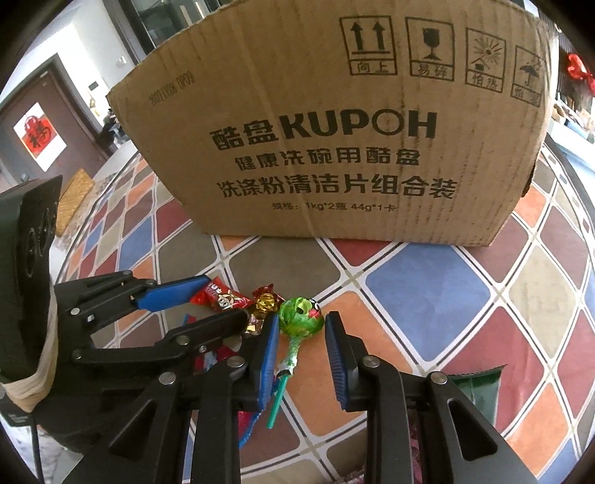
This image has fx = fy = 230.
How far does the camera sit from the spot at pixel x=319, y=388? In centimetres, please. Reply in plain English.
Depth: 11.4 cm.

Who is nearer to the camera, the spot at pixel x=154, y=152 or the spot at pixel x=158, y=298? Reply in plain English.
Closer: the spot at pixel x=154, y=152

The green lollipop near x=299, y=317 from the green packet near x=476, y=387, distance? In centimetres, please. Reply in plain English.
Looks like 10.6 cm.

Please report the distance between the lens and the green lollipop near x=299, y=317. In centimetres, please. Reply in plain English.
Approximately 11.3 cm.

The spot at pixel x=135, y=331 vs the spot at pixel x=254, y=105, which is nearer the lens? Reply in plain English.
The spot at pixel x=254, y=105 is nearer the lens.

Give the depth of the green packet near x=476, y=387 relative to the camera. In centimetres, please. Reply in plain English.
Somewhere near 7.8 cm.

